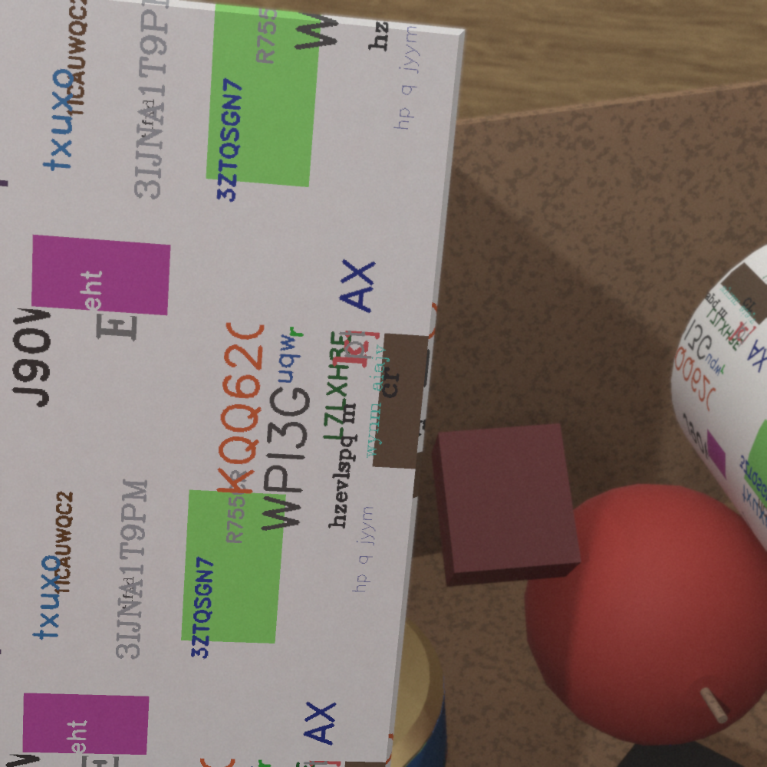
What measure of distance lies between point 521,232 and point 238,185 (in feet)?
0.83

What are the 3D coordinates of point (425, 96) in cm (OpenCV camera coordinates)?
(0.5, -3.3, 13.4)

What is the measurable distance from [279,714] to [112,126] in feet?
0.25

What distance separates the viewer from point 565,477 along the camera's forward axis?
0.29 metres

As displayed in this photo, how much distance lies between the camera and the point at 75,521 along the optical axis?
0.14 meters

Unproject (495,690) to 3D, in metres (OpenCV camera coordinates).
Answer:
(0.037, 0.101, 0.384)

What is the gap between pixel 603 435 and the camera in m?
0.43

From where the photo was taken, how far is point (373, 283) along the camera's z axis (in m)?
0.14

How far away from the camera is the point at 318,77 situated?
0.13 meters

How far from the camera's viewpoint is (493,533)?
0.29m

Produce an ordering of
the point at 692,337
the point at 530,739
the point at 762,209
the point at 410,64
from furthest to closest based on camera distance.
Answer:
1. the point at 762,209
2. the point at 530,739
3. the point at 692,337
4. the point at 410,64

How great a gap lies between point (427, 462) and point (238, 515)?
27.9 cm

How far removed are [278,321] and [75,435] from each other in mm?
28

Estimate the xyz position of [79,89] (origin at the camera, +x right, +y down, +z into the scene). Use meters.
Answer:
(-0.034, -0.033, 0.130)

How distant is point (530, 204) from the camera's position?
375 mm

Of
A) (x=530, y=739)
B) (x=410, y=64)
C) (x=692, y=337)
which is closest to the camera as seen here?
(x=410, y=64)

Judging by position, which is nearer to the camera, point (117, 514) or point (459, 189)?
point (117, 514)

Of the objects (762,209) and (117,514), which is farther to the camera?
(762,209)

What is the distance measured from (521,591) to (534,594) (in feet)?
0.36

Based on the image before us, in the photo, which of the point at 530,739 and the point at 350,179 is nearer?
the point at 350,179

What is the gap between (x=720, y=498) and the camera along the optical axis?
17.93 inches

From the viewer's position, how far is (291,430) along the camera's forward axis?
142 millimetres

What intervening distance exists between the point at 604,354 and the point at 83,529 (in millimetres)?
293
